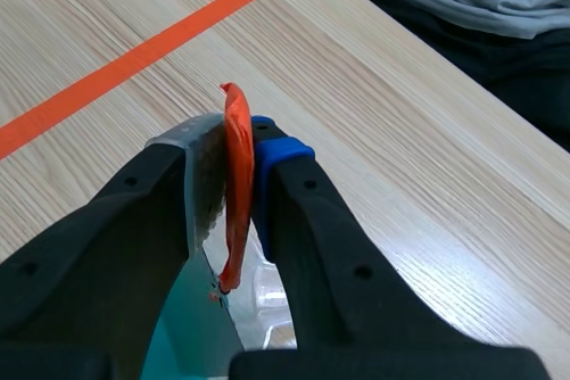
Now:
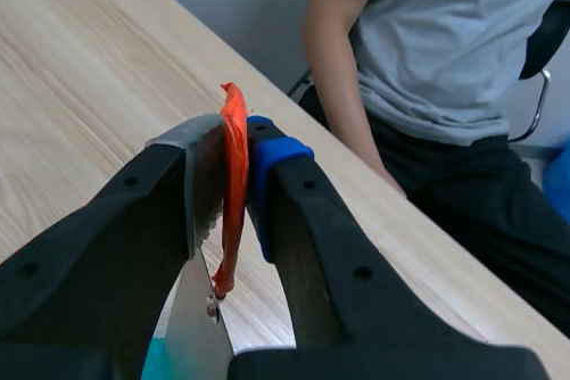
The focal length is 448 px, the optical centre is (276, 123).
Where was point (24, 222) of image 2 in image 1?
out of view
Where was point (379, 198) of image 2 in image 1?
[442, 79]
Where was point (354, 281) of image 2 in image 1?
on the gripper
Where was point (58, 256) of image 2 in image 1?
on the gripper
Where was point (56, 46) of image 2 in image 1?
out of view
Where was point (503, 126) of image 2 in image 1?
out of view
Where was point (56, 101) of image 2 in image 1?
out of view
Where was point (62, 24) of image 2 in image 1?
out of view
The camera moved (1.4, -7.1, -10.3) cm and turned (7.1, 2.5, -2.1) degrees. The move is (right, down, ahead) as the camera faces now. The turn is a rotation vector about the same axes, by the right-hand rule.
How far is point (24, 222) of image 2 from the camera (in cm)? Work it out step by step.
Match in image 1: out of view, so can't triangulate
Estimated depth ≈ 38.6 cm
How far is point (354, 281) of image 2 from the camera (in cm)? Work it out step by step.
Match in image 1: it moves with the camera, so can't triangulate
Estimated depth ≈ 6.5 cm
